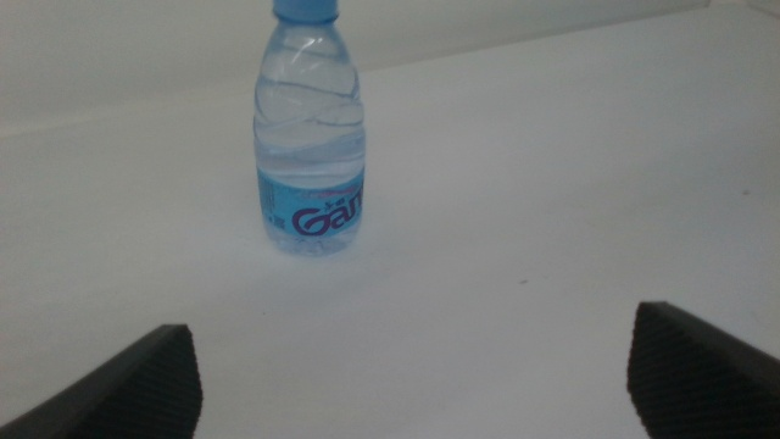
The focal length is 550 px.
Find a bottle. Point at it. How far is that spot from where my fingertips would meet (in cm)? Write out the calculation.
Where the fingertips would meet: pixel (413, 355), depth ≈ 11.9 cm
Bottle: pixel (310, 133), depth ≈ 29.4 cm
Ahead = object depth - fingertip depth = 29.4 - 11.9 = 17.5 cm
Right of the fingertips ≈ -4.9 cm
Down from the fingertips ≈ -7.6 cm
Total distance = √(ahead² + right² + down²) = √(17.5² + (-4.9)² + (-7.6)²) = 19.7 cm
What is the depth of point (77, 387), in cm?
9.0
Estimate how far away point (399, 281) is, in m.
0.35
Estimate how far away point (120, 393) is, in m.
0.09
